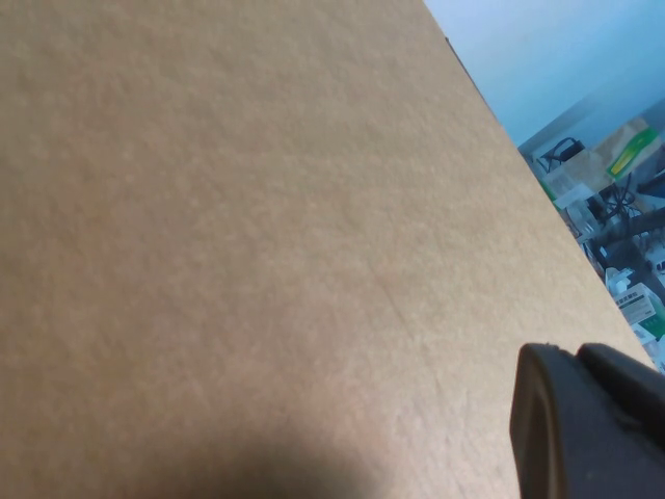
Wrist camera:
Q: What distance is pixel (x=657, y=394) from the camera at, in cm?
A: Somewhere near 9.3 centimeters.
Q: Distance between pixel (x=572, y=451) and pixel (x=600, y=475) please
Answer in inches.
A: The distance is about 0.2 inches.
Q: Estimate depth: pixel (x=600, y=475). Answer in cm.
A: I'd say 7.3 centimeters.
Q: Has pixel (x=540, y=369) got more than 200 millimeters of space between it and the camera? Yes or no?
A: No
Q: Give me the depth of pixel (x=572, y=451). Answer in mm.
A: Looks like 79 millimeters.
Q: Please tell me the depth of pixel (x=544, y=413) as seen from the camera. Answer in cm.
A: About 9.4 centimeters from the camera.
